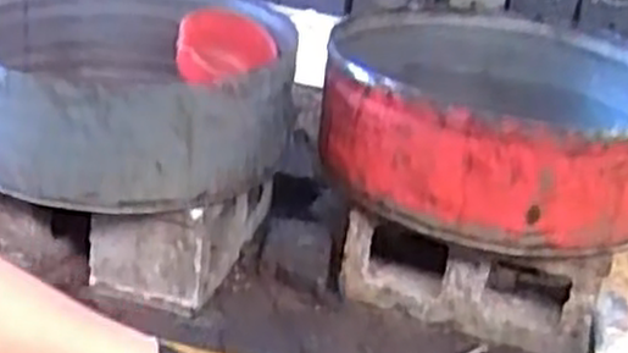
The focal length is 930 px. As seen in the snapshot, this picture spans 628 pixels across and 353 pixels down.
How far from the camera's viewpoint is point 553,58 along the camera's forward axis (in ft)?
5.326

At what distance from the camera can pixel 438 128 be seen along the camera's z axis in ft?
4.131

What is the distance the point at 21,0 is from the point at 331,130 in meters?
0.655

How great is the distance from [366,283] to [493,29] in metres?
0.519

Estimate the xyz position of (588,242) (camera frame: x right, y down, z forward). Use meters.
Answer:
(0.377, 0.090, 1.328)

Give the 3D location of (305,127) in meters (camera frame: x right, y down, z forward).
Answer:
(-0.018, -0.100, 1.895)

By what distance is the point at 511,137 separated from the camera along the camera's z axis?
1237mm

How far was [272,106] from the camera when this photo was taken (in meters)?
1.397

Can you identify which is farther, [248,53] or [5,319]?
[248,53]

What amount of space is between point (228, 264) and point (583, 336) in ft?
1.789

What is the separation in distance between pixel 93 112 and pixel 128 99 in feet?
0.170

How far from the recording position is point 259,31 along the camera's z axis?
1.656 m

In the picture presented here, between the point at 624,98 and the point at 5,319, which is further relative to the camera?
the point at 624,98

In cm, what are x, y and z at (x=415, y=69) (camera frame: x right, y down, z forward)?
(18.0, -19.3, 168.8)

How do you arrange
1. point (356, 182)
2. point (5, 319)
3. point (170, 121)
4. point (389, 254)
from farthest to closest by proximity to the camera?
point (389, 254), point (356, 182), point (170, 121), point (5, 319)

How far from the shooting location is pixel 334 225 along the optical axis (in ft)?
5.125

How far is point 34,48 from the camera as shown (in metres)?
1.663

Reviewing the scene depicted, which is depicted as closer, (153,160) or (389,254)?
(153,160)

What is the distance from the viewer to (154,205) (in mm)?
1323

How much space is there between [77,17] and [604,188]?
0.988 metres

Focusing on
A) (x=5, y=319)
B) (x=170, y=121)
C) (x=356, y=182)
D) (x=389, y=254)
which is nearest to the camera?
(x=5, y=319)

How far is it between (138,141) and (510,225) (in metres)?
0.516

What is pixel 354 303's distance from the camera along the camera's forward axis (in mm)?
1467
